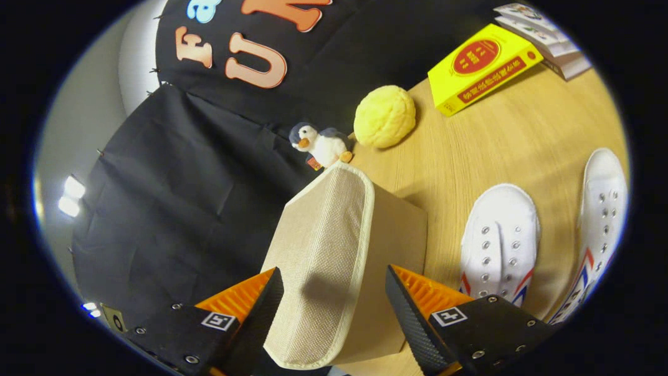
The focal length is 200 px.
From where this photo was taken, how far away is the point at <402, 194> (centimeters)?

36.3

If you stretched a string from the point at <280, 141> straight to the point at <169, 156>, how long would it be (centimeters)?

63.3

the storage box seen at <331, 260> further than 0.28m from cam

no

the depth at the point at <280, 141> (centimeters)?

103.7

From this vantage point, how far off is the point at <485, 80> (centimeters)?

21.9

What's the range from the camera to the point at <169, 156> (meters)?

0.806

